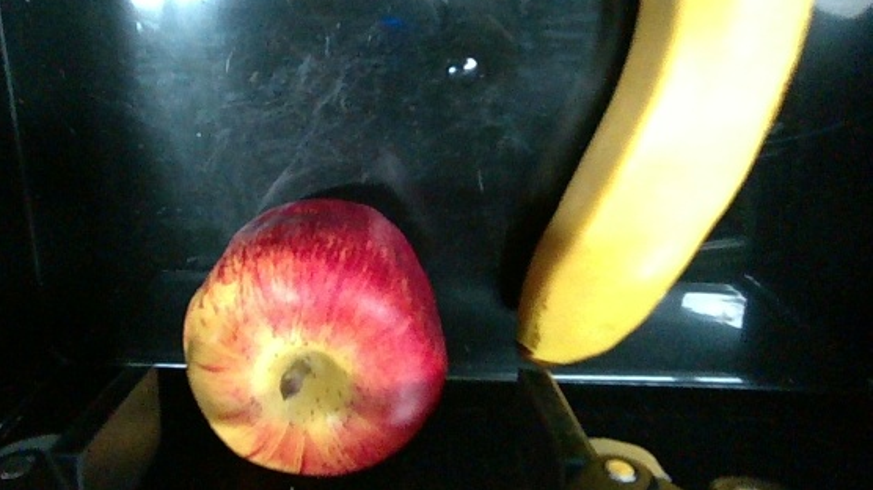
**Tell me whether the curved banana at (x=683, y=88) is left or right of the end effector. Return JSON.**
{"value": "right"}

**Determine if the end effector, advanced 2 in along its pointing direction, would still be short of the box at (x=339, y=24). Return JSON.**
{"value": false}

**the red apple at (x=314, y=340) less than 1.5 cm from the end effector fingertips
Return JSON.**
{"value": false}

